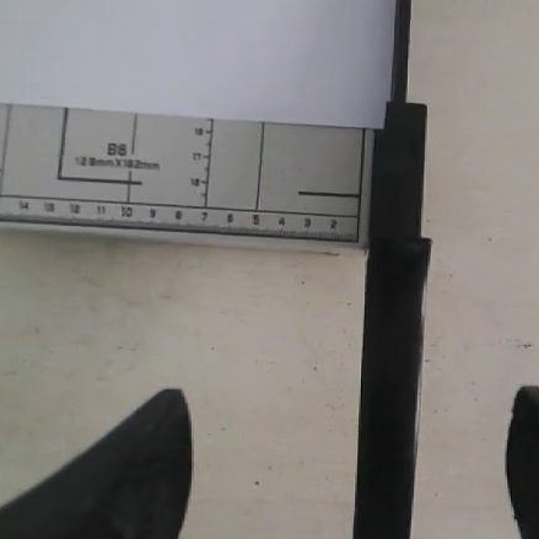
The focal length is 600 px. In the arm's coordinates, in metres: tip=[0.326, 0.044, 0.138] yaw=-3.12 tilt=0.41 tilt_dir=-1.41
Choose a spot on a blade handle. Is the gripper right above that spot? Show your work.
Blade handle: pixel (392, 407)
Where the gripper would land: (358, 384)
Offset right in the picture ≈ 0.010 m
Offset up in the picture ≈ -0.006 m
Picture right, in the arm's axes = (cos(yaw), sin(yaw)) = (cos(-3.12), sin(-3.12)) = (-1.000, -0.022)
Picture up, in the arm's axes = (-sin(yaw), cos(yaw)) = (0.022, -1.000)
Move = offset right * picture right + offset up * picture up = 0.010 * (-1.000, -0.022) + (-0.006) * (0.022, -1.000) = (-0.010, 0.006) m
Goal = tip + move = (0.326, 0.044) + (-0.010, 0.006) = (0.316, 0.050) m
Length of the move = sqrt((-0.010)^2 + 0.006^2) = 0.012 m
Lined up (within 0.02 m)? 0.012 < 0.02, so yes
